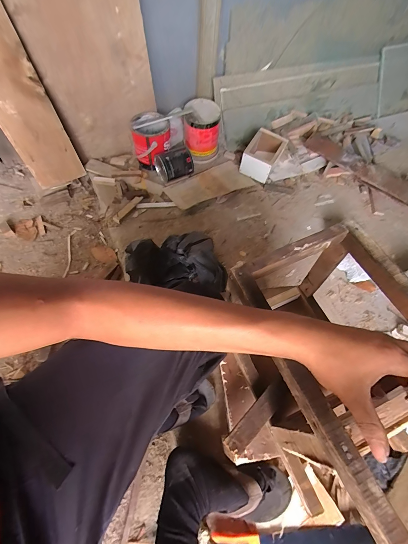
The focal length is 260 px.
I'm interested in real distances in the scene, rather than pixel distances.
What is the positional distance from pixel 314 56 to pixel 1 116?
127.8cm

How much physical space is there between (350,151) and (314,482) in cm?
124.3

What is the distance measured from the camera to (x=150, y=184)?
1046mm

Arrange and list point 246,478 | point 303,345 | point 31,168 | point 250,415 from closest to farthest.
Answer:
point 303,345 → point 250,415 → point 246,478 → point 31,168

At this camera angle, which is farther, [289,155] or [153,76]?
[289,155]

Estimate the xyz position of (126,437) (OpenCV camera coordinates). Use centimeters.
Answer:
(-9.9, 21.3, 33.3)

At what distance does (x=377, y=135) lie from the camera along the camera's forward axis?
4.169 feet

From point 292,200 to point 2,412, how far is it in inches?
42.08

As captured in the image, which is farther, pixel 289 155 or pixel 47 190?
pixel 289 155

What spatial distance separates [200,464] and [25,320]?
0.507 meters

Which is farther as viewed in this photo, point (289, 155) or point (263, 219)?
point (289, 155)

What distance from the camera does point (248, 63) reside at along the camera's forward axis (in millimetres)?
1093

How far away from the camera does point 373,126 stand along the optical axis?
4.250 feet

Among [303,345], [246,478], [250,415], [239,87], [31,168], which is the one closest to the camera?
[303,345]

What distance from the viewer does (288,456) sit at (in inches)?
16.99

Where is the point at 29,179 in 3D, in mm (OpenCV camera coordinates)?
(-707, -375, 1048)

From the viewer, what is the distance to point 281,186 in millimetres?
1087

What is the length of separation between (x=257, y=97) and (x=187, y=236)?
0.793 m

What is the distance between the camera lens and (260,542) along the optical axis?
1.804 ft

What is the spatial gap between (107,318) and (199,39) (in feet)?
3.926

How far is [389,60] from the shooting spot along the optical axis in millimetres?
1258

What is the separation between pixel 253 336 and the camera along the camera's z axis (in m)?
0.263

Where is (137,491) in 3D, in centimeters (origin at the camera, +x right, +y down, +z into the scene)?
(-15.8, 52.4, 61.9)
